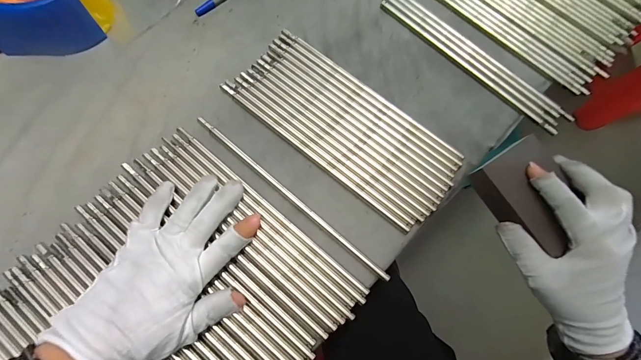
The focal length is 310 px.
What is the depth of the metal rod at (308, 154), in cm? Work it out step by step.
Endpoints: (229, 85), (405, 232)
Real size ≈ 22.5 cm
Size in the image = sqrt((405 - 229)^2 + (232 - 85)^2) = 229 px
Depth = focal length * real size / size in the image = 310 * 22.5 / 229 = 30.5 cm
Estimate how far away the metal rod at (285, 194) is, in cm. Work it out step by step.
Endpoints: (198, 118), (387, 279)
Real size ≈ 23.4 cm
Size in the image = sqrt((387 - 198)^2 + (279 - 118)^2) = 248 px
Depth = focal length * real size / size in the image = 310 * 23.4 / 248 = 29.2 cm
